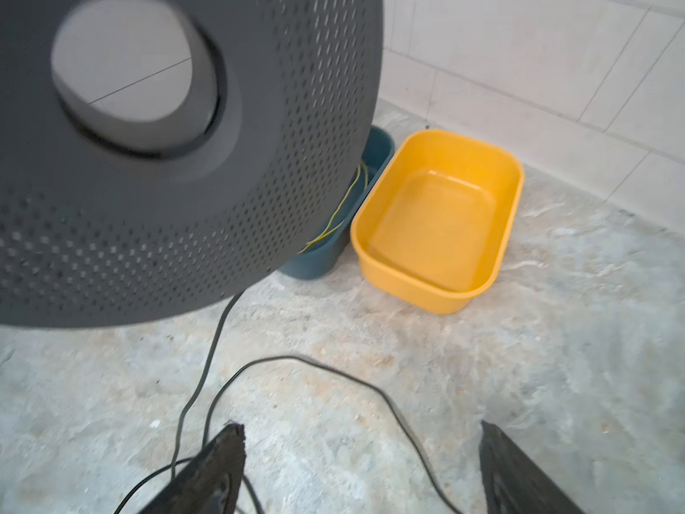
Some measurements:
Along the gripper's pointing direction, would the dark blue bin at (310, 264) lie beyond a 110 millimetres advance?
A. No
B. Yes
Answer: B.
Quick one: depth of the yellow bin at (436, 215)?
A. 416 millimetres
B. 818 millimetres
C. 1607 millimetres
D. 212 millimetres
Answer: A.
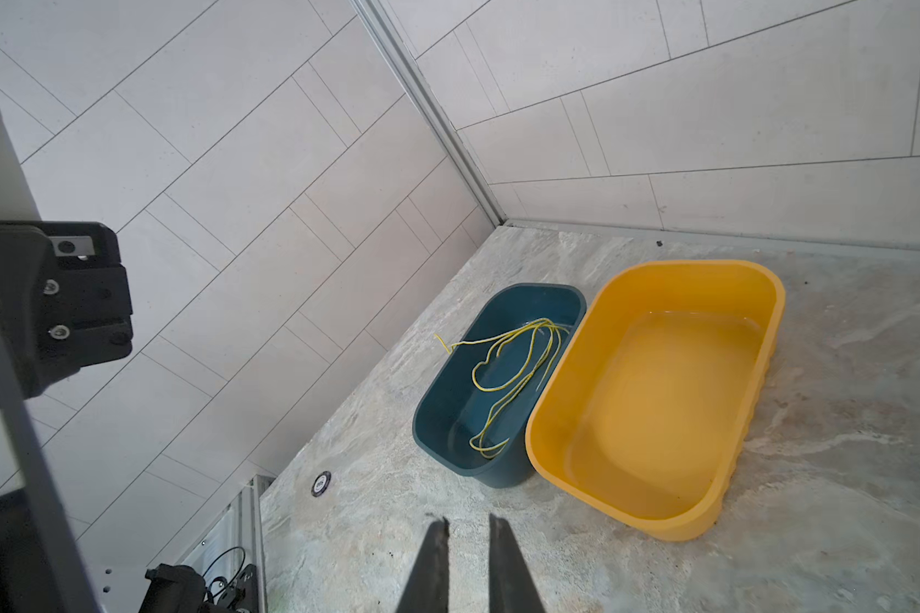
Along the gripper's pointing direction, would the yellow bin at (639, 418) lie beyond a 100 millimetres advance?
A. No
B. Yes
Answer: B.
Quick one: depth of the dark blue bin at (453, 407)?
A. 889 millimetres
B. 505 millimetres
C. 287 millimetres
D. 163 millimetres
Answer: B.
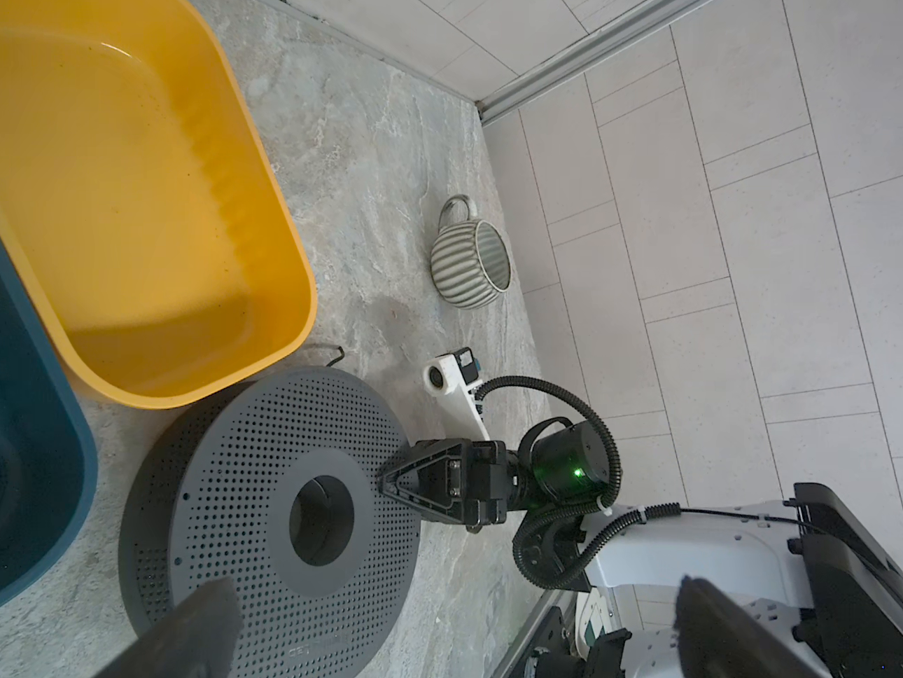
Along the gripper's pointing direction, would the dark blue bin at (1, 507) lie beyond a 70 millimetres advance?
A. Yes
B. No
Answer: A.
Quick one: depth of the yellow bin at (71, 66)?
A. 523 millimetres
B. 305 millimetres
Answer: B.
